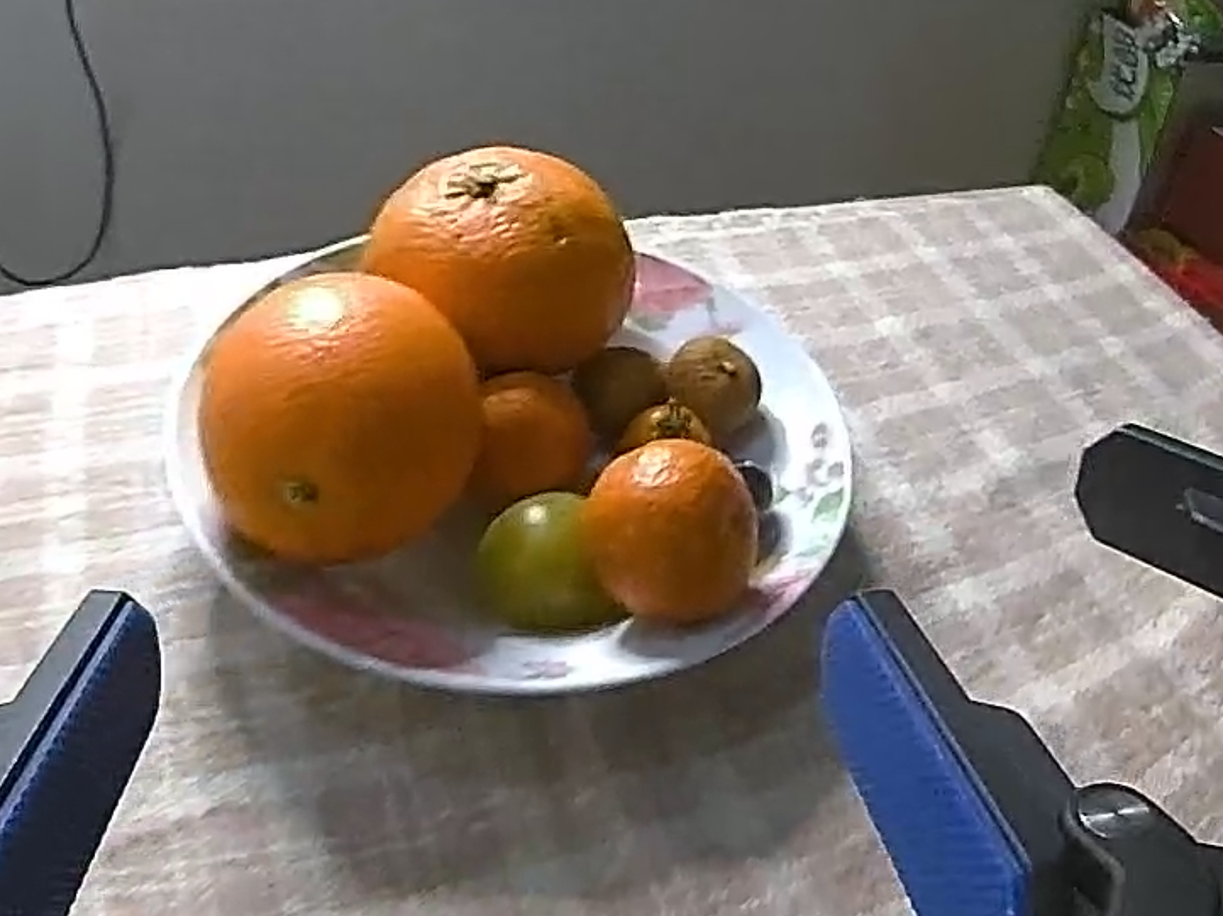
In reality, the larger of the big mandarin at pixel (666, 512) and the orange at pixel (337, 388) is the orange.
Left/right direction to push the orange at pixel (337, 388) to the big mandarin: right.
Seen from the camera, the offset of the plate at pixel (403, 618) from the big mandarin at pixel (666, 512) is 0.05 m to the left, 0.03 m down and 0.02 m forward.
the on-screen vertical direction for getting the orange at pixel (337, 388) to the plate at pixel (403, 618) is down
